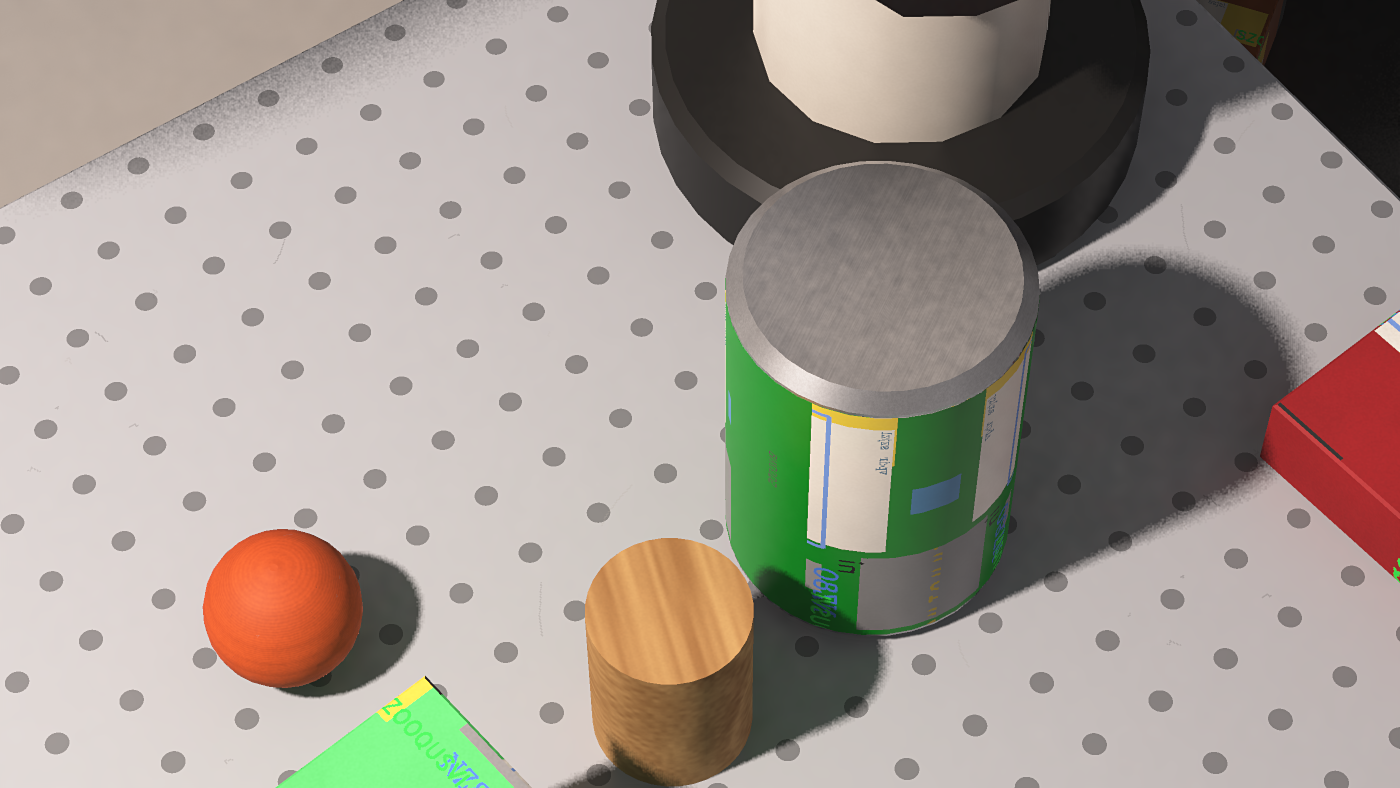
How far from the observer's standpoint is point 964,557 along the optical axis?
0.804 m

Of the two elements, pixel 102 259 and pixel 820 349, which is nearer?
pixel 820 349

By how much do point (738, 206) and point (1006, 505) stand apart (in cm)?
12.2

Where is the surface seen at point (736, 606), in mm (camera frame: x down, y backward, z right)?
(51, -771, 9)

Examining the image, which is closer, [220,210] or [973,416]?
[973,416]

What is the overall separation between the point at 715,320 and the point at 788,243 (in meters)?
0.124

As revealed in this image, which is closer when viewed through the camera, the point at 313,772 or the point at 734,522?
the point at 313,772

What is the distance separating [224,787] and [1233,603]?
0.261 meters

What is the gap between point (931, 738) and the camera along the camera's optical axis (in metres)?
0.810

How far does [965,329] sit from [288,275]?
22.9 cm

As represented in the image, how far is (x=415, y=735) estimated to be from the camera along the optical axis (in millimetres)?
719

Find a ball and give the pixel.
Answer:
(282, 608)

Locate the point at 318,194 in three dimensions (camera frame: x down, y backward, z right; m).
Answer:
(-0.056, -0.908, -0.107)

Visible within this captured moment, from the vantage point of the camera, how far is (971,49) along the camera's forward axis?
2.771ft

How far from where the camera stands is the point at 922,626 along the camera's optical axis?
823mm

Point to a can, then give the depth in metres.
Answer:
[875,394], 0.737 metres

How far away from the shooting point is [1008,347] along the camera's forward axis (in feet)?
2.444

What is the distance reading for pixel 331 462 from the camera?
2.814 feet

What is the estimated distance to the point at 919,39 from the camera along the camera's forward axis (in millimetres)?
837
